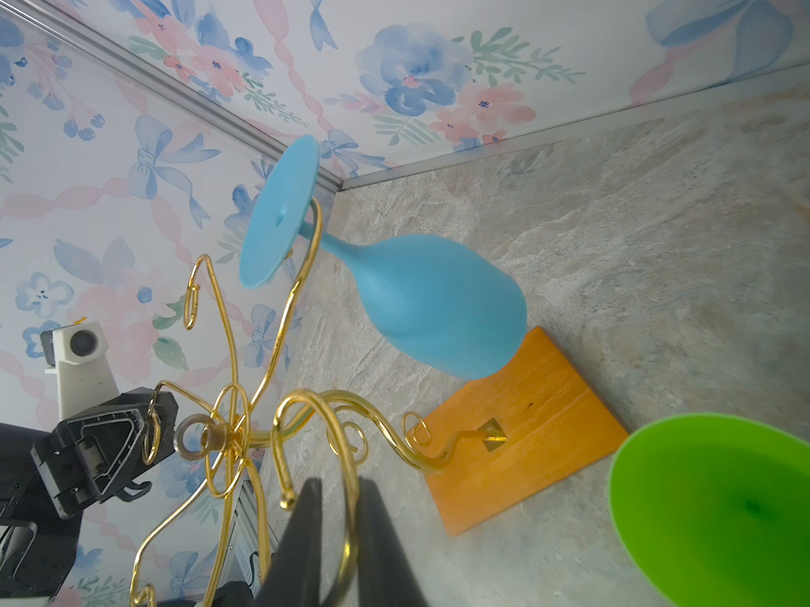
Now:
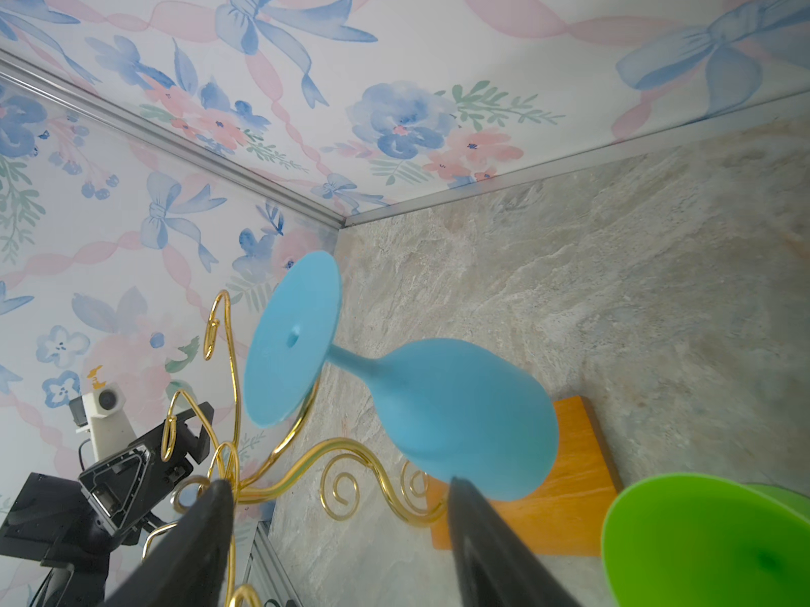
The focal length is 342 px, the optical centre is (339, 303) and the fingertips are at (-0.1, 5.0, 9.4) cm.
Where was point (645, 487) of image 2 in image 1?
[658, 427]
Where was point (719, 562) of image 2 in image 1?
[710, 507]
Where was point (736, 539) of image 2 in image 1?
[727, 485]
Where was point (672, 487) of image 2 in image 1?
[684, 427]
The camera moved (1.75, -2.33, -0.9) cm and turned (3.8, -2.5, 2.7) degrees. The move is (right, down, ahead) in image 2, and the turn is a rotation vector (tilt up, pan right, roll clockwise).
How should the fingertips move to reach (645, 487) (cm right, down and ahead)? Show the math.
In image 1: (658, 427)
Lens distortion: small
Without the rotation = (658, 427) rotated by (-3.8, 2.5, -2.7) degrees = (703, 443)
Shift in x = 703 - 645 = 58 px
Pixels from centre = 703 - 339 = 364 px
Depth = (focal length · move right - pixels from centre · move ahead) / shift = (342 · 1.75 - 364 · (-0.9)) / 58 = (598.5 - (-327.6)) / 58 = 926.1 / 58 = 16.0 cm
Right of the camera ≈ 14.4 cm
Down from the camera ≈ 8.1 cm
From the fingertips = (right, down, depth) - fingertips = (14.4, 8.1, 16.0) - (-0.1, 5.0, 9.4) = (14.5, 3.1, 6.6) cm
Between the fingers? no
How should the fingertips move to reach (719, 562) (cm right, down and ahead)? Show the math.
In image 1: (710, 507)
Lens distortion: small
Without the rotation = (710, 507) rotated by (-3.8, 2.5, -2.7) degrees = (772, 531)
Shift in x = 772 - 719 = 53 px
Pixels from centre = 772 - 339 = 433 px
Depth = (focal length · move right - pixels from centre · move ahead) / shift = (342 · 1.75 - 433 · (-0.9)) / 53 = (598.5 - (-389.7)) / 53 = 988.2 / 53 = 18.6 cm
Right of the camera ≈ 20.8 cm
Down from the camera ≈ 13.1 cm
From the fingertips = (right, down, depth) - fingertips = (20.8, 13.1, 18.6) - (-0.1, 5.0, 9.4) = (20.9, 8.1, 9.2) cm
Between the fingers? no
